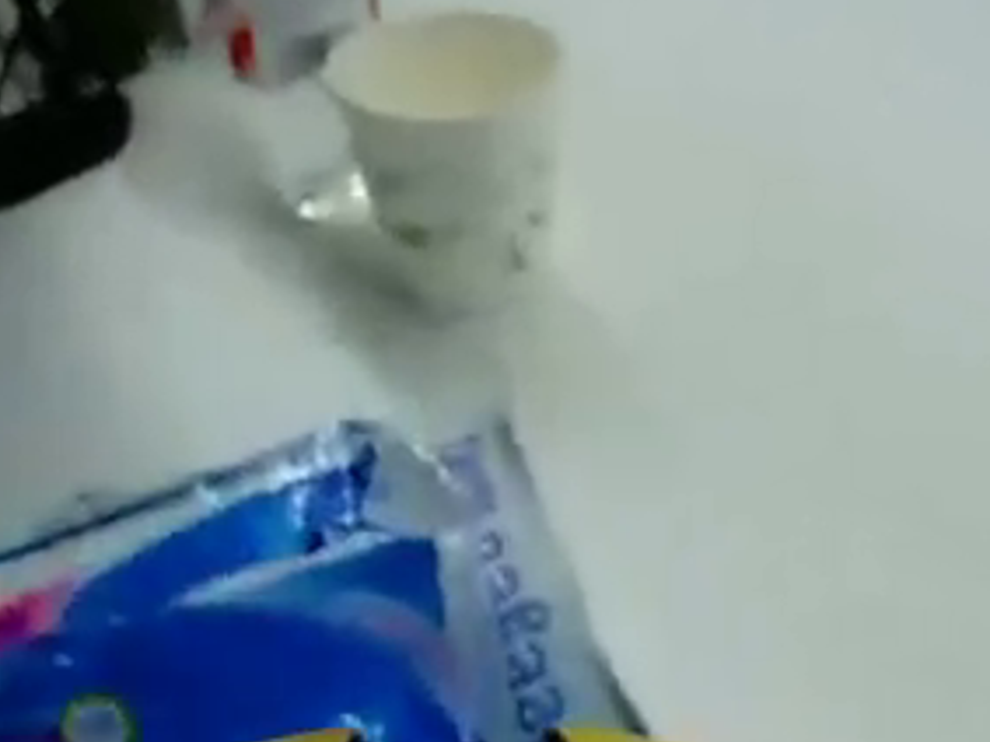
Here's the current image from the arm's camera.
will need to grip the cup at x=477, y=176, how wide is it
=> roughly 5.3 centimetres
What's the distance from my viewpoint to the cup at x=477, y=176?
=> roughly 18.7 centimetres
